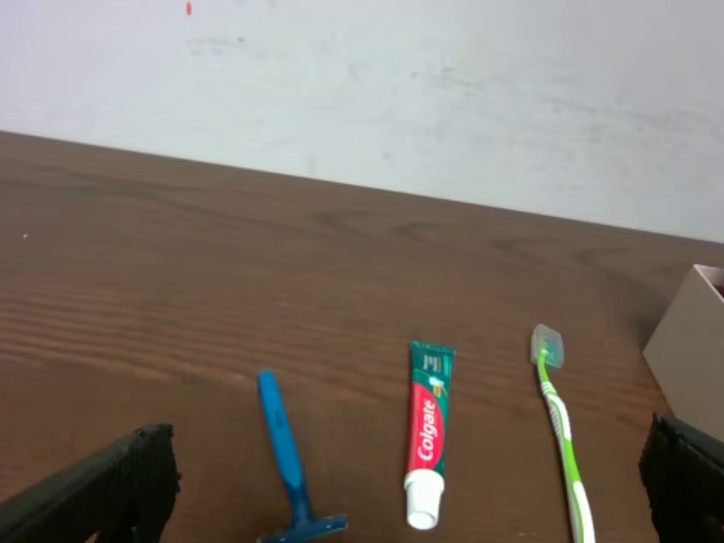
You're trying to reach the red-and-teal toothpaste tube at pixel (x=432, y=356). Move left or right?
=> right
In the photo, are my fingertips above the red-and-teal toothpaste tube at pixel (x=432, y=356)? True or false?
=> False.
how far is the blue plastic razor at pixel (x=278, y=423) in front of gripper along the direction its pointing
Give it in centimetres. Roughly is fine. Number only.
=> 14
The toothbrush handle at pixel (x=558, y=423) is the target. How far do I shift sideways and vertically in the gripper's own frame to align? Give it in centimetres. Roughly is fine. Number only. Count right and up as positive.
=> (10, -16)
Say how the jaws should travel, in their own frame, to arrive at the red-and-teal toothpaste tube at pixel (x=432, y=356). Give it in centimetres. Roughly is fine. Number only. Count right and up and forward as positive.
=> (2, -14, 22)
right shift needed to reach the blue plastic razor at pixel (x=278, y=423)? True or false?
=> False.
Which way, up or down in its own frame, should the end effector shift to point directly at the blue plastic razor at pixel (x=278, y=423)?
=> down
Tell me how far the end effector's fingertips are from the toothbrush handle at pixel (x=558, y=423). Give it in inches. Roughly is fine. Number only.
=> 10
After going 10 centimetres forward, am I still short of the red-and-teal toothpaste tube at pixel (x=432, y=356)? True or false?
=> True.
